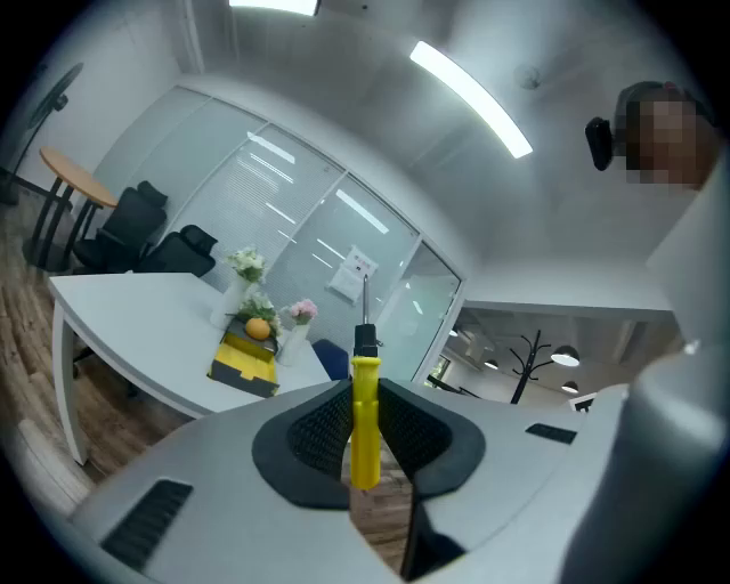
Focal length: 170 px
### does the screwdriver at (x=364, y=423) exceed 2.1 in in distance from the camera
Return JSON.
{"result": true}

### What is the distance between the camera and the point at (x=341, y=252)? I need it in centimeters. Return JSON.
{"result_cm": 165.5}

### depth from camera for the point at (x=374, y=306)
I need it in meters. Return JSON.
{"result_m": 1.787}

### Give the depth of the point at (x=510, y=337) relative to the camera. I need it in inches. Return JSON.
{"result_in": 135.8}

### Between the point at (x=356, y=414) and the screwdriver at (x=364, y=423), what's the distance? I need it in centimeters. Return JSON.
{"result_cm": 0.8}

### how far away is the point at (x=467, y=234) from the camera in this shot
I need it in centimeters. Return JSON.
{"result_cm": 232.6}

